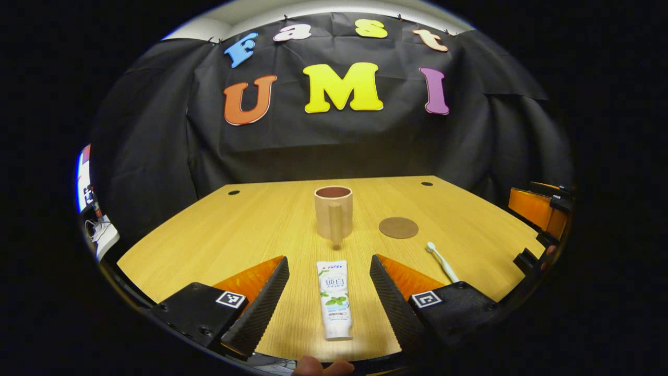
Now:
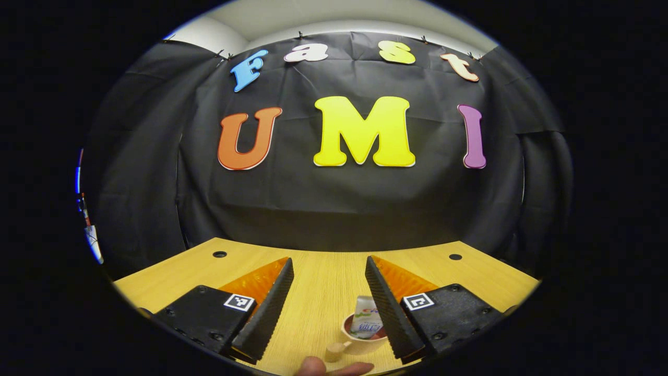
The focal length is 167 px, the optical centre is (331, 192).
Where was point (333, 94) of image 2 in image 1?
[317, 63]
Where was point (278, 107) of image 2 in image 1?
[273, 75]
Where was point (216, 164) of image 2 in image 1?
[224, 123]
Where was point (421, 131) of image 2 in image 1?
[389, 86]
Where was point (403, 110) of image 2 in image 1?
[372, 71]
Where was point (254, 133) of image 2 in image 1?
[255, 95]
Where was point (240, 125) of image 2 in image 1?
[242, 91]
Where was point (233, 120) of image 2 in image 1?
[234, 89]
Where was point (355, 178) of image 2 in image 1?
[337, 119]
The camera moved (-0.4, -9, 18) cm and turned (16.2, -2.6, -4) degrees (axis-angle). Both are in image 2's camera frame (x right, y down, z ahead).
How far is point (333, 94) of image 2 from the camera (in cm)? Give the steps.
Match in image 1: (317, 63)
Lens distortion: too large to triangulate
Estimated depth: about 49.6 cm
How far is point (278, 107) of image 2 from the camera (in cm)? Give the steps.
Match in image 1: (273, 75)
Lens distortion: too large to triangulate
Estimated depth: about 51.0 cm
